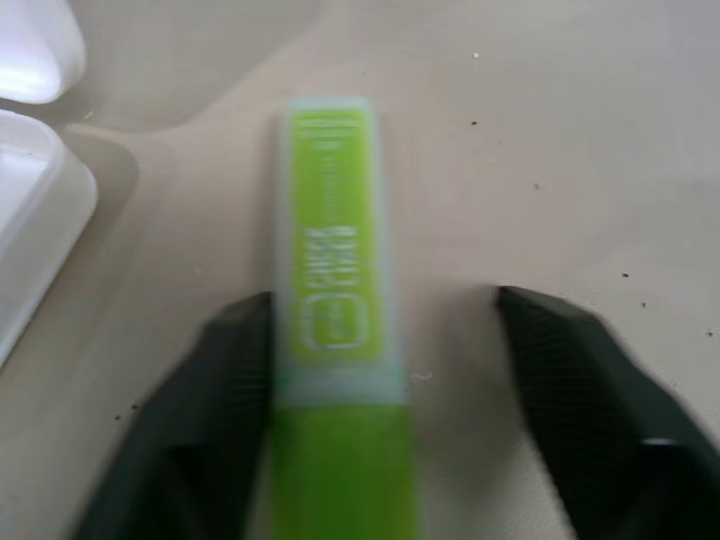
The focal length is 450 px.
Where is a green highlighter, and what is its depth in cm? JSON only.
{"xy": [343, 469], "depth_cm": 7.4}
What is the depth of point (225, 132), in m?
0.120
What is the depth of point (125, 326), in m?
0.095
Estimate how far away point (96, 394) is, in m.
0.088
